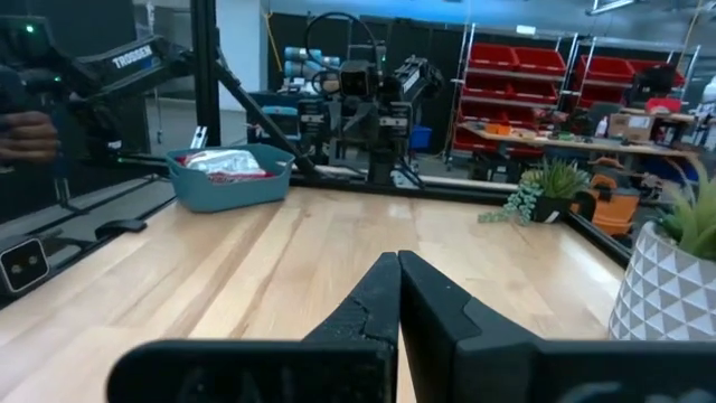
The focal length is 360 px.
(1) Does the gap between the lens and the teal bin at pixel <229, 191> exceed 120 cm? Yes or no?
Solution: no
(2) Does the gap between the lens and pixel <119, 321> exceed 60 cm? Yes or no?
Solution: no
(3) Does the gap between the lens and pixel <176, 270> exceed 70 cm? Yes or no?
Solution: no
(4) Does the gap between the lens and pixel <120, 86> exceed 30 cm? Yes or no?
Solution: yes
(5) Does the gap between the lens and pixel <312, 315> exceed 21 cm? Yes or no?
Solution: yes
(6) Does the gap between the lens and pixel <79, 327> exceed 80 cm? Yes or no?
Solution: no
